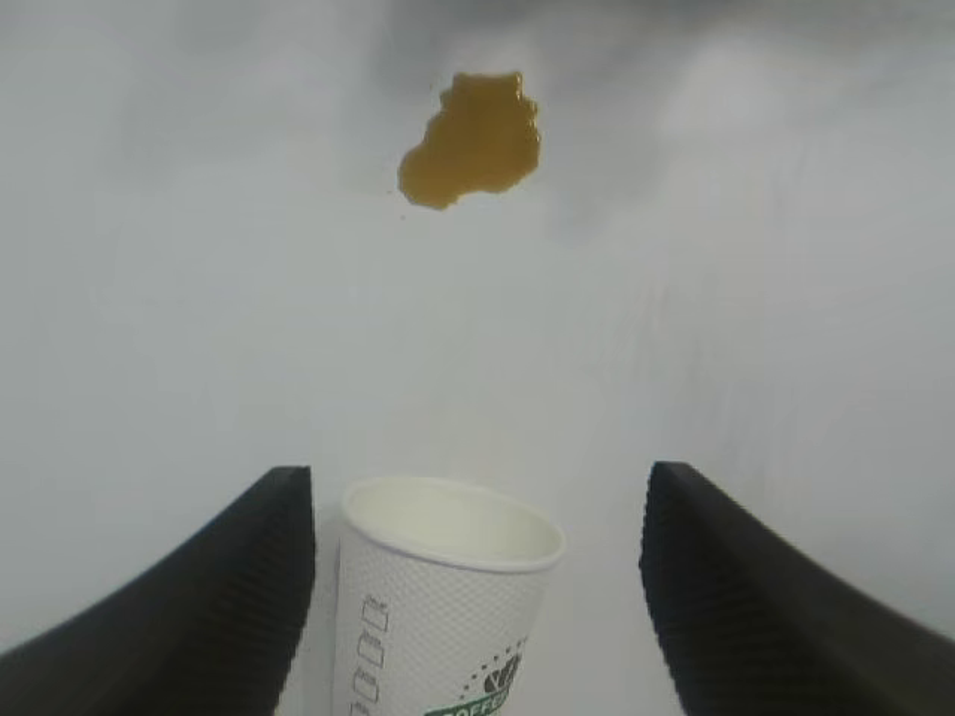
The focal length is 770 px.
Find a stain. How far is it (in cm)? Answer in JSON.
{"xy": [479, 145], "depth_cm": 34.6}
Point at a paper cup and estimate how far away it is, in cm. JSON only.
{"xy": [445, 560], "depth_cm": 25.9}
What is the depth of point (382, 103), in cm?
34.6
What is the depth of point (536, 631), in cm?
34.8
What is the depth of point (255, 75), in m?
0.349
